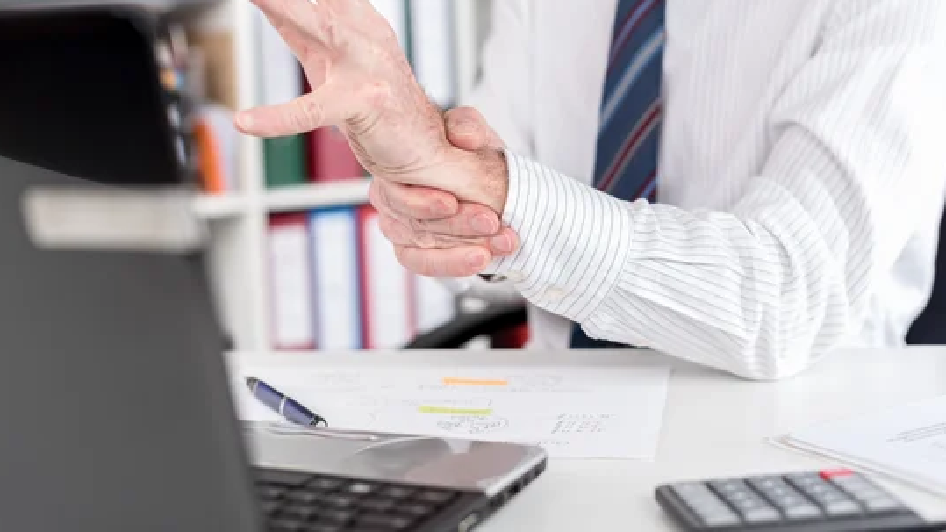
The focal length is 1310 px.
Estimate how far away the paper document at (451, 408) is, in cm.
101.3
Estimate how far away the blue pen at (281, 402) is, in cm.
101.0
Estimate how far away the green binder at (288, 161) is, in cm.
254.9
